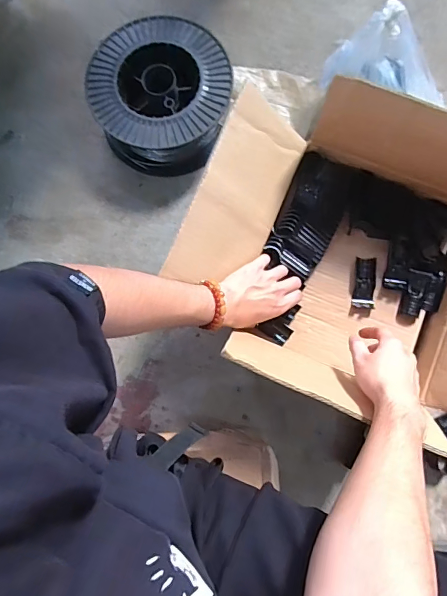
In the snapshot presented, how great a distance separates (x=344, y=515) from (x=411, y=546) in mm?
46

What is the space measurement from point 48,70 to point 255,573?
2.930ft

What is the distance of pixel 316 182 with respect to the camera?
639 millimetres

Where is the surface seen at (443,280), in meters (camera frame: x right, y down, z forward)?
(0.337, -0.027, 0.632)

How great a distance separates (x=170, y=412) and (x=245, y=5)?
0.815 m

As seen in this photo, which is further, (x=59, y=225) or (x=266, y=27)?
(x=266, y=27)

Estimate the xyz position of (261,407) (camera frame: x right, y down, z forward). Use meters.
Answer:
(0.062, 0.182, 0.684)

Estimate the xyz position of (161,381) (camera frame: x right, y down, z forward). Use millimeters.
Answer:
(-105, 141, 697)

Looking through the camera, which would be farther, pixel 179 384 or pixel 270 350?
pixel 179 384

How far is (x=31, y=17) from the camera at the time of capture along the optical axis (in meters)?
0.840

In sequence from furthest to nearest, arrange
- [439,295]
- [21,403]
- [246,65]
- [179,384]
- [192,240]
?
[246,65]
[179,384]
[439,295]
[192,240]
[21,403]

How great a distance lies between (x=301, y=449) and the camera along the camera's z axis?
65.3cm

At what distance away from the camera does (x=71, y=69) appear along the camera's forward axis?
80.4 cm

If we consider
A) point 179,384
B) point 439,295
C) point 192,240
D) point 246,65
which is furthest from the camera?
point 246,65

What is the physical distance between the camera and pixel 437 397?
0.540 metres

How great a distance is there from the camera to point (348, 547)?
28.5 cm

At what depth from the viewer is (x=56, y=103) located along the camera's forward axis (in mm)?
795

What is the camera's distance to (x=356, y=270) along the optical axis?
0.637 metres

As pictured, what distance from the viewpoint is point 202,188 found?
515 millimetres

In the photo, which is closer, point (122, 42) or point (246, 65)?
point (122, 42)

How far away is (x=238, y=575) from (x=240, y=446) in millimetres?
213

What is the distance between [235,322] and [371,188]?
323mm

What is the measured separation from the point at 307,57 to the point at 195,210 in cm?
52.0
